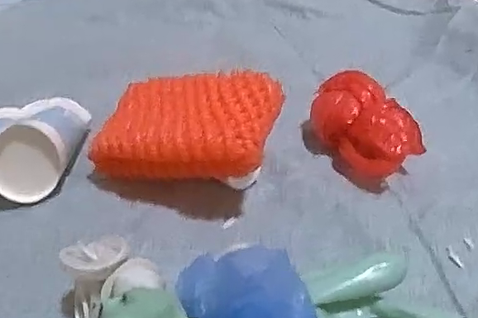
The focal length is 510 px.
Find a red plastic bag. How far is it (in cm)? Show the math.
Location: (356, 122)
Endpoints: (336, 153), (393, 99)
Span in pixels = √((393 − 336)² + (153 − 99)²) = 79 px
Real span ≈ 5.0 cm
Depth = focal length × real span ÷ span in pixels = 510 × 5.0 ÷ 79 = 32.3 cm
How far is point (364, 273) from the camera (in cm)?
21.5
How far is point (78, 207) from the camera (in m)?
0.288
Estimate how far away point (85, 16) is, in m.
0.507
